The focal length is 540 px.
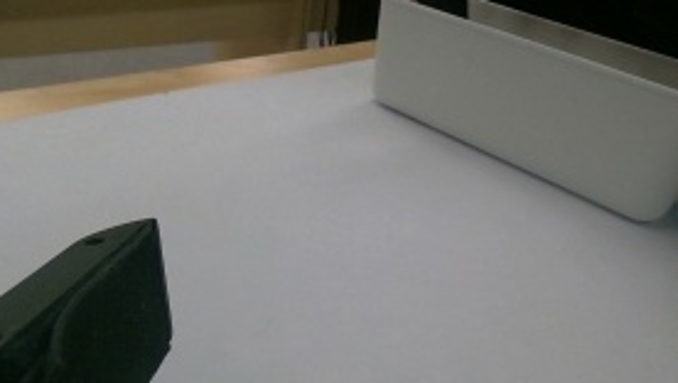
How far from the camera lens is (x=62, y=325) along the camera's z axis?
64mm

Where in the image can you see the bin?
(551, 121)

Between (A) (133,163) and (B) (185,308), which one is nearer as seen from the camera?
(B) (185,308)

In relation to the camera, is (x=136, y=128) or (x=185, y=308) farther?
(x=136, y=128)

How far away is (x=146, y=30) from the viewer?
1.58 m

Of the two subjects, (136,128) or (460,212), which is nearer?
(460,212)

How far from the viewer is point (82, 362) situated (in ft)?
0.22

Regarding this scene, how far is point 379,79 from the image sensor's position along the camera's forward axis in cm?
47.5

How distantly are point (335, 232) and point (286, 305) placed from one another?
0.227 ft

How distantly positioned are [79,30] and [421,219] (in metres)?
1.41

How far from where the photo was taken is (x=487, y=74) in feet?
1.31

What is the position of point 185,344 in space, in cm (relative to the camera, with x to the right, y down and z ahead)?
(-6.5, 6.5, 22.5)

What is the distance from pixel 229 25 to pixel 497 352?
1.68 metres

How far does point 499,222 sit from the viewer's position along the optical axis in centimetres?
34.1

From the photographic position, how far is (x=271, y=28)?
6.116 feet

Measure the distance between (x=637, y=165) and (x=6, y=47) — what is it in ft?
4.80

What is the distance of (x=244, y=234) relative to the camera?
0.977 feet

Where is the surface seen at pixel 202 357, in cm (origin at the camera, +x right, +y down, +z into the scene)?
(-5.6, 6.9, 22.0)
